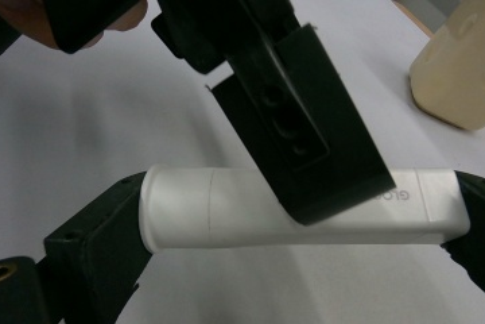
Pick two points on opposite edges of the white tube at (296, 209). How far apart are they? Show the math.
True span ~ 8.0 cm
Opposite edges: (139, 209), (466, 209)
Span in pixels = 466 - 139 = 327 px
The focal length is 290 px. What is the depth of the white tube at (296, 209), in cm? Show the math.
Distance from the camera = focal length * true span / span in pixels = 290 * 8.0 / 327 = 7.1 cm
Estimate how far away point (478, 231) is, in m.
0.069
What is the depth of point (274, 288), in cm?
13.9
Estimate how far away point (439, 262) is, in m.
0.181
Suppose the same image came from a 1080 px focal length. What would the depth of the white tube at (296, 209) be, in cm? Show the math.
Distance from the camera = focal length * true span / span in pixels = 1080 * 8.0 / 327 = 26.4 cm
